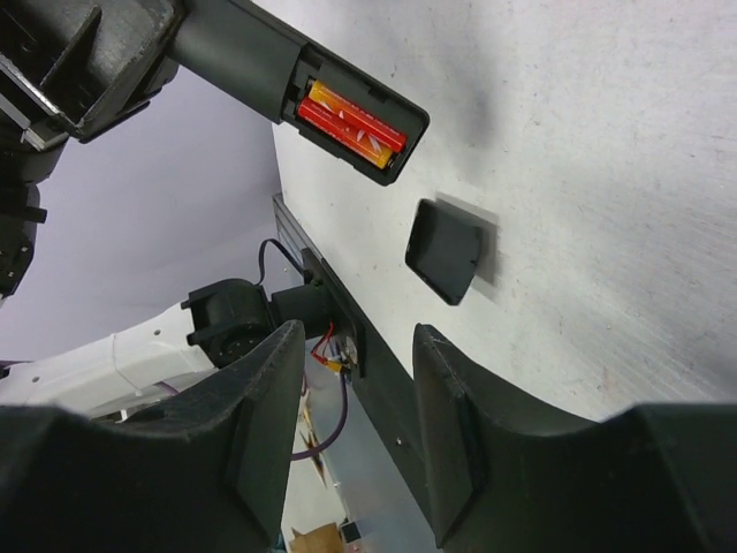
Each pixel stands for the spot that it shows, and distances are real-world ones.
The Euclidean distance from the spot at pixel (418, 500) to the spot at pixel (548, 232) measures twelve inches.
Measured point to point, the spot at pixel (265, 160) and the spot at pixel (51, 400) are seventeen inches apart.
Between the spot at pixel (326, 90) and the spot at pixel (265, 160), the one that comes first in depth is the spot at pixel (326, 90).
